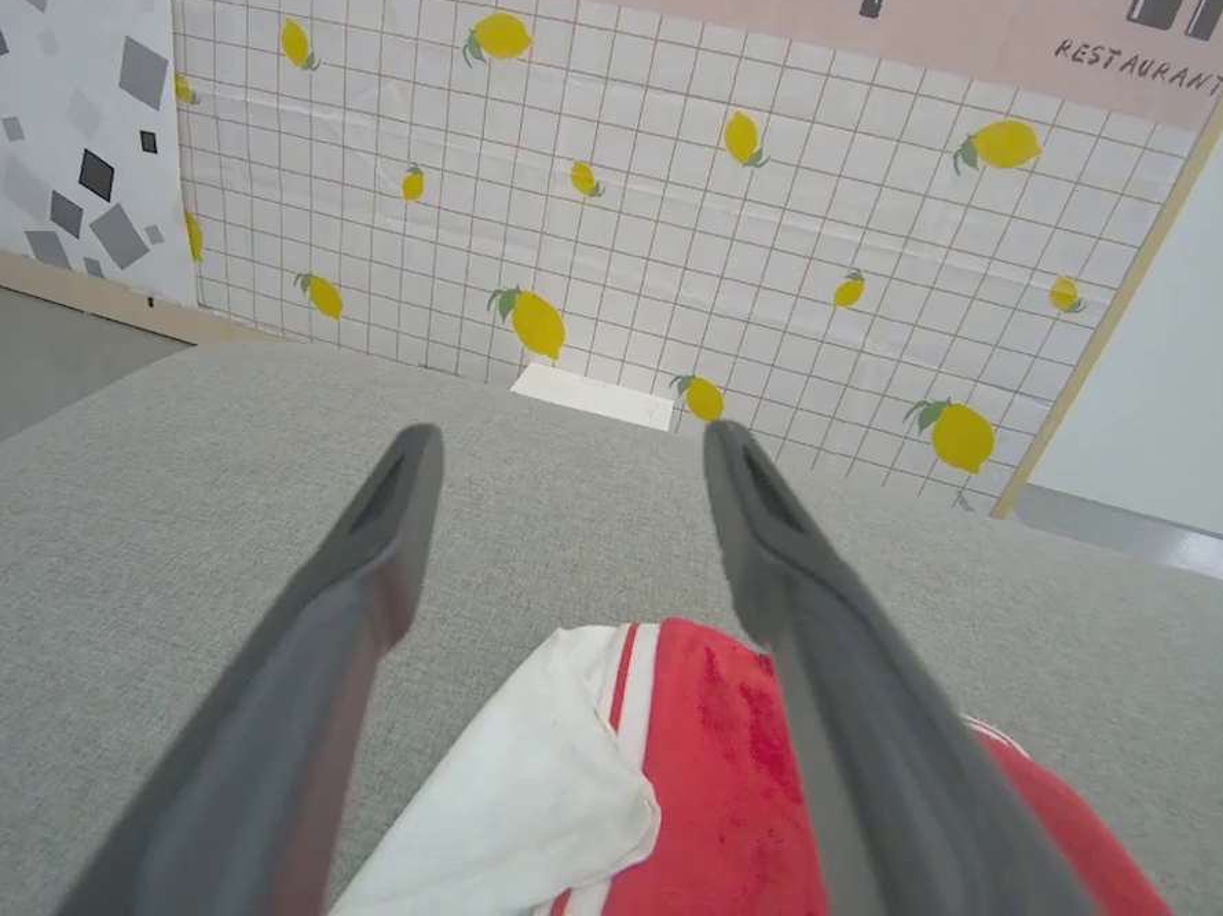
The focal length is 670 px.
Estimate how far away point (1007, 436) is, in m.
0.859
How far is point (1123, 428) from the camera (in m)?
0.989
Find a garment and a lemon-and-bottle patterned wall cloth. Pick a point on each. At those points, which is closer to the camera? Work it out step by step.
Garment: pixel (608, 801), depth ~ 20.4 cm
Lemon-and-bottle patterned wall cloth: pixel (749, 171), depth ~ 80.4 cm
Comparison: 20.4 < 80.4
Closer to the camera: garment
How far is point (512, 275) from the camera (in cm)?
93.6
